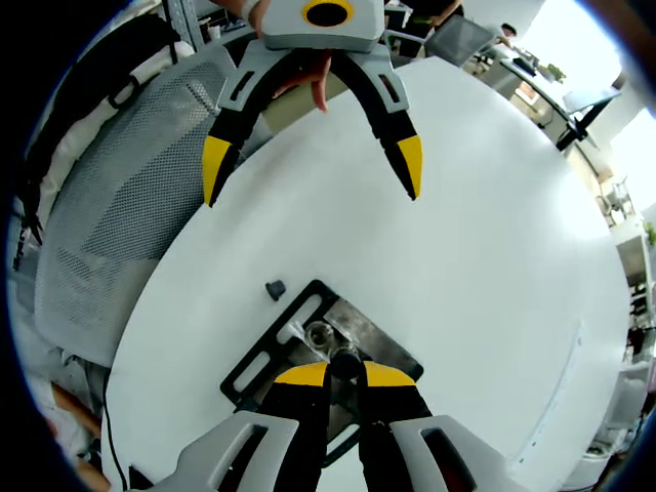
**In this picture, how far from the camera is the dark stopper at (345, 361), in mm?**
117 mm

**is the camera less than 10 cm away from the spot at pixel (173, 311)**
no

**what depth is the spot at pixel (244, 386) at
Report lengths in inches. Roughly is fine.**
7 in

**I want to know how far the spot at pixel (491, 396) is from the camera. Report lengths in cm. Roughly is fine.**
17 cm

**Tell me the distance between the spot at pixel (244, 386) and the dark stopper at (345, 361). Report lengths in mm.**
128 mm

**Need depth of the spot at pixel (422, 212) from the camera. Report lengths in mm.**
225 mm

